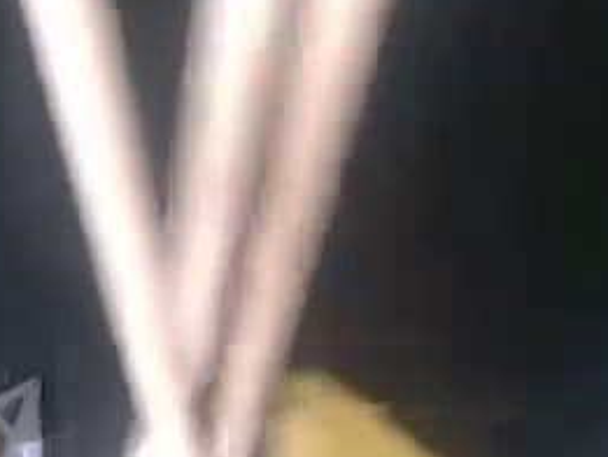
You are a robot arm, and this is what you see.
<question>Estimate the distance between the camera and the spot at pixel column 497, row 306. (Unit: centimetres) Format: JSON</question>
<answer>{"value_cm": 13.6}</answer>
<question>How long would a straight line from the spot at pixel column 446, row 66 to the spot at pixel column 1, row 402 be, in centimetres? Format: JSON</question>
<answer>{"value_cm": 6.4}</answer>
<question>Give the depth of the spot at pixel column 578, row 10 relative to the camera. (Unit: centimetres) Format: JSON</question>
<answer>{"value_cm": 11.7}</answer>
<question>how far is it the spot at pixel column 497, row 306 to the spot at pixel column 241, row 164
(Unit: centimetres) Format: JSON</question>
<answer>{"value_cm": 4.3}</answer>
